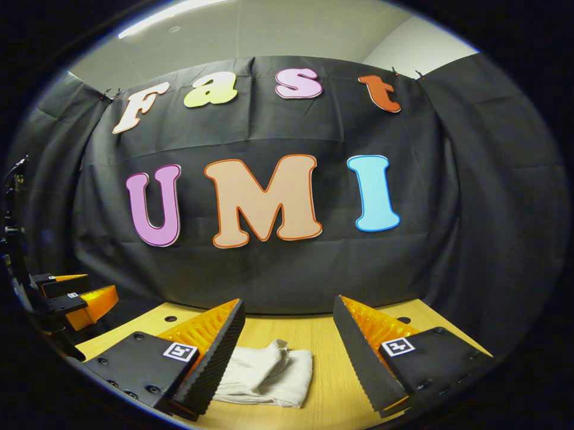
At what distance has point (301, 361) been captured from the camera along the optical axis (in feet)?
1.15

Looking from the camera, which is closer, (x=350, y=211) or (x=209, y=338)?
(x=209, y=338)

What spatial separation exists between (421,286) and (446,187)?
0.51 metres

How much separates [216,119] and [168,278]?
684mm

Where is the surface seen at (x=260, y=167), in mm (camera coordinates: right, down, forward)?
(-83, -172, 591)

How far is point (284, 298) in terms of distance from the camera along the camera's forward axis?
0.60 meters

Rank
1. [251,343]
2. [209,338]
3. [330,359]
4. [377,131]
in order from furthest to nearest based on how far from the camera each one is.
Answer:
[377,131] → [251,343] → [330,359] → [209,338]

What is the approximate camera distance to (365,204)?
2.022ft

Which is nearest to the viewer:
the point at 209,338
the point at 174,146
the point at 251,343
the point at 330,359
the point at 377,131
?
the point at 209,338

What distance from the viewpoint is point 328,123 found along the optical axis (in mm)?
616

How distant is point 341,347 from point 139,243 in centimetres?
78.1

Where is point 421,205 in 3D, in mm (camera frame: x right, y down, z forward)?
(529, -48, 617)

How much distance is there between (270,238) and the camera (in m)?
0.60

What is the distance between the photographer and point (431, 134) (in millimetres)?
664

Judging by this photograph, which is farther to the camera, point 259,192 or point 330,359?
point 259,192

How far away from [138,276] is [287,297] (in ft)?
1.94

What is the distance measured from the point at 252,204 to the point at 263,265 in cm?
22.6

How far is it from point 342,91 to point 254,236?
757mm

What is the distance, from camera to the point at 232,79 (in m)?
0.57

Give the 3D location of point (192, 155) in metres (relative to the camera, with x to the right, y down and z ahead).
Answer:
(-0.318, -0.229, 0.561)

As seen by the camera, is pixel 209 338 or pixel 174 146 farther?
pixel 174 146

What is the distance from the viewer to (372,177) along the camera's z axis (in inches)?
24.56

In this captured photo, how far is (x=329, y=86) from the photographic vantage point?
61.8 centimetres
